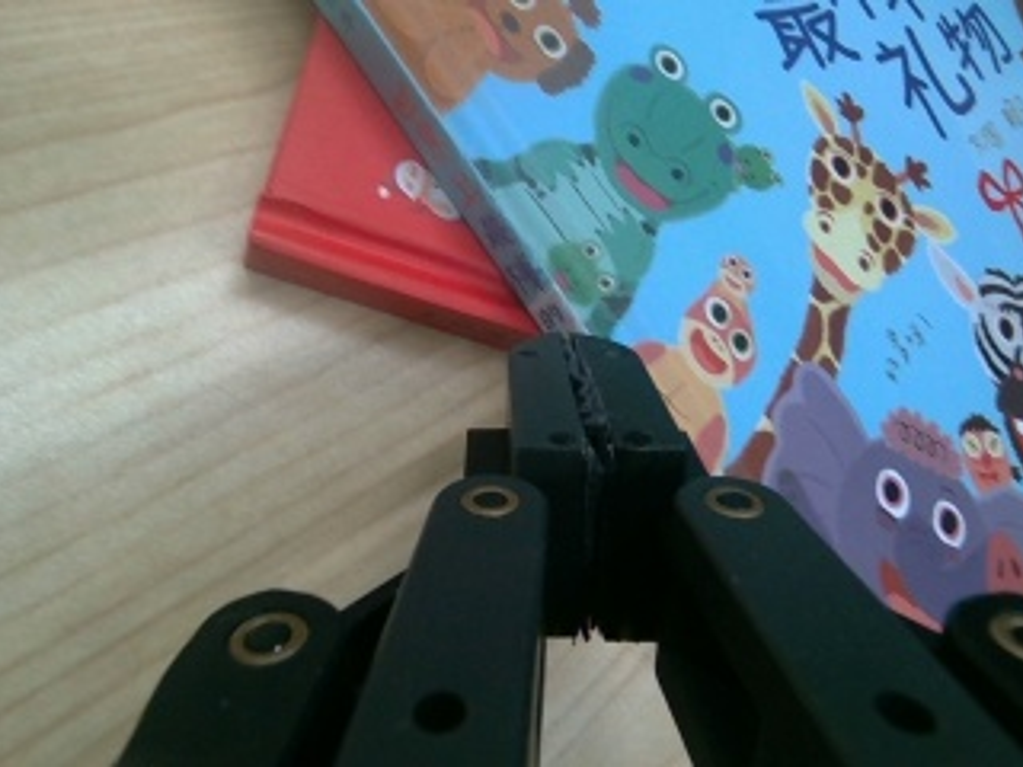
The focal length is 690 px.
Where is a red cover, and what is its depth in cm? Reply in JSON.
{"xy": [359, 231], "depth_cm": 10.9}
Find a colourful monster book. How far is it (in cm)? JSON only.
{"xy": [829, 196], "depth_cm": 16.1}
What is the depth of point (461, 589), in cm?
6.0
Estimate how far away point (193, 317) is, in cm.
10.5
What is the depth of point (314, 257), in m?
0.105
